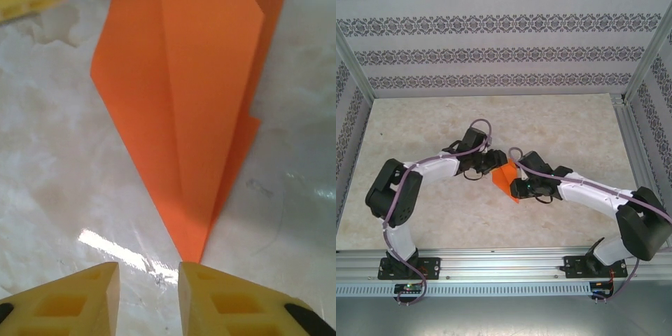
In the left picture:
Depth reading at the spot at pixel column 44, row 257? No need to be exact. 18 cm.
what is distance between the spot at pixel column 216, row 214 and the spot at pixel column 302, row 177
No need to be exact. 5 cm.
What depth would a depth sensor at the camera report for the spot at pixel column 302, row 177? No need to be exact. 14 cm.
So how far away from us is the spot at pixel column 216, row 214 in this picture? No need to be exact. 15 cm.
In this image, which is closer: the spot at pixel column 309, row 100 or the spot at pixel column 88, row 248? The spot at pixel column 309, row 100.
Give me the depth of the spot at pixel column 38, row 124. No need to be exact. 18 cm.
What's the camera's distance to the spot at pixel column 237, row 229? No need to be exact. 15 cm.
